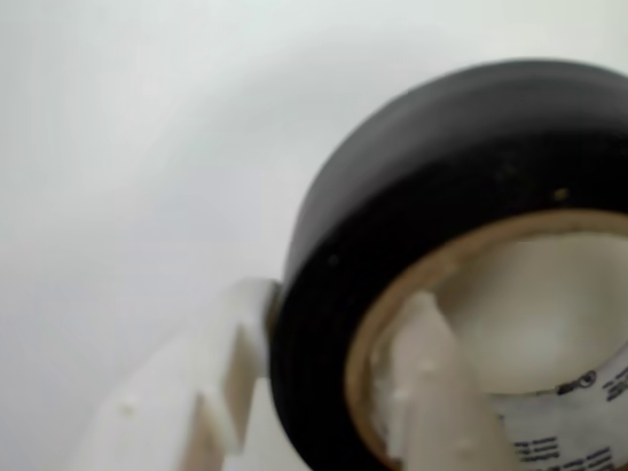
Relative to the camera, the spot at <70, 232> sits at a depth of 16 cm.
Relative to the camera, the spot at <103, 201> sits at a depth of 16 cm.
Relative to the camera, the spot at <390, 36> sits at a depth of 13 cm.
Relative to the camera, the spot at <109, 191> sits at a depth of 16 cm.
